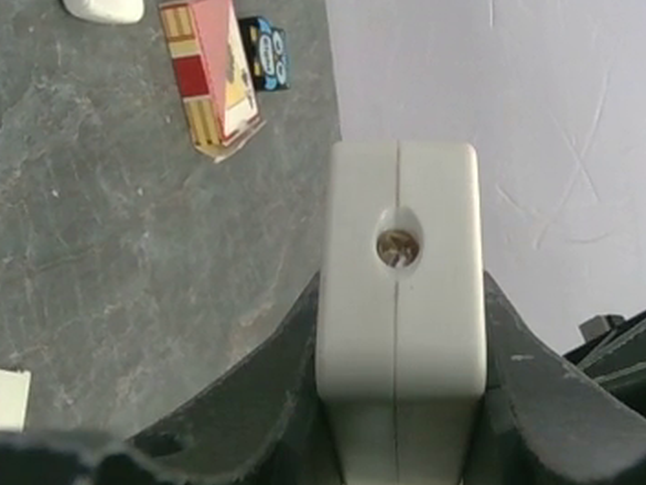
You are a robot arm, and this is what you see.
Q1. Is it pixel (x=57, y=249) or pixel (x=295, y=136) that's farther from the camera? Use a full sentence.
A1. Of the two, pixel (x=57, y=249) and pixel (x=295, y=136), the farther is pixel (x=295, y=136).

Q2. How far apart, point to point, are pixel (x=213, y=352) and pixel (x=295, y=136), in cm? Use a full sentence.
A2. A string stretched from pixel (x=213, y=352) to pixel (x=295, y=136) would measure 23.8cm.

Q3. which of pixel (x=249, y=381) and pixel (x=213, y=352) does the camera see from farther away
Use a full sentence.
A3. Of the pair pixel (x=249, y=381) and pixel (x=213, y=352), the one farther out is pixel (x=213, y=352).

